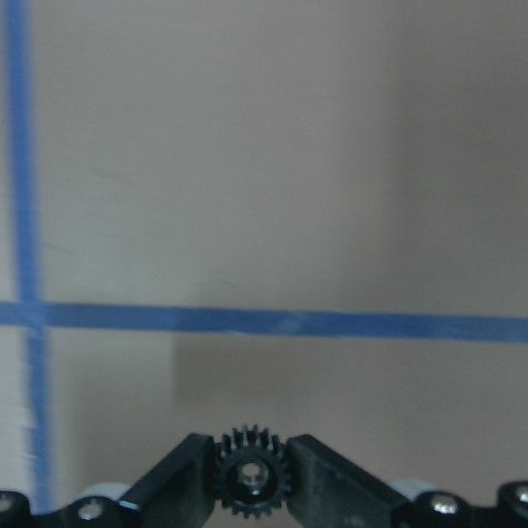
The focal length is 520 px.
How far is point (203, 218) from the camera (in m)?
0.206
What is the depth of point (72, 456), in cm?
21.7
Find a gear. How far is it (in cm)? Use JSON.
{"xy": [252, 481], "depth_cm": 12.9}
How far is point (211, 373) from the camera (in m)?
0.211
